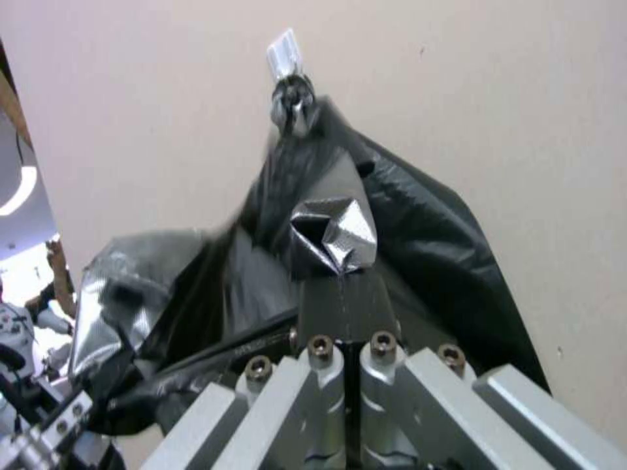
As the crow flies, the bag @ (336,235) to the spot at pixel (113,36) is 60.5 centimetres.
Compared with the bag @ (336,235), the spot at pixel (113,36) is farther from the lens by 41.1 centimetres.
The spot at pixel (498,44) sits 33.7 centimetres from the camera.
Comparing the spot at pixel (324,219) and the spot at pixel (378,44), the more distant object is the spot at pixel (378,44).
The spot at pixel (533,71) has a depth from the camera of 32.8 centimetres.
